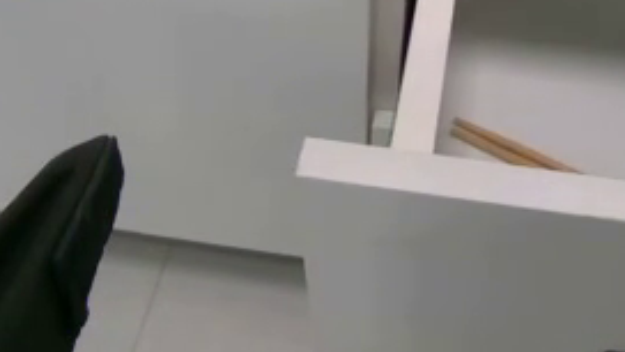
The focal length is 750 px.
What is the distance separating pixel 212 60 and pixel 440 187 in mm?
305

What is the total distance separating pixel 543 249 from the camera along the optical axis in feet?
0.785

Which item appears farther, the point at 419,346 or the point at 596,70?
the point at 596,70

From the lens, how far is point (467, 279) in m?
0.264

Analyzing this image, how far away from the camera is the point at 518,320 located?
11.11 inches

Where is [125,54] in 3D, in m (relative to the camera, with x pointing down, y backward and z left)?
(-0.082, -0.514, 0.125)

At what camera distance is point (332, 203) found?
0.243m

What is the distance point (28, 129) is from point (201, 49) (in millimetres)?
187

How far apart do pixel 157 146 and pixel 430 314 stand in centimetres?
34.5

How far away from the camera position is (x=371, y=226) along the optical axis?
0.248m

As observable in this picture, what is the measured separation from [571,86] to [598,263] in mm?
290

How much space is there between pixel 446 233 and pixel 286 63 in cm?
27.2

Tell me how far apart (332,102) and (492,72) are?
11.3 centimetres

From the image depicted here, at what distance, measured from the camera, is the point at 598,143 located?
0.474m

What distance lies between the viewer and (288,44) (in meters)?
0.480

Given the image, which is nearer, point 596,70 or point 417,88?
point 417,88

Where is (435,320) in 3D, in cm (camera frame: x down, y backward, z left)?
(5.8, -29.6, -4.9)

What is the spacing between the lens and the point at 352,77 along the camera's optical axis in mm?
490

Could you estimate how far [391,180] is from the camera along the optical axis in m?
0.231

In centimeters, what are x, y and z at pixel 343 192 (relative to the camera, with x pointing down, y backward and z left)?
(0.5, -23.7, -1.0)
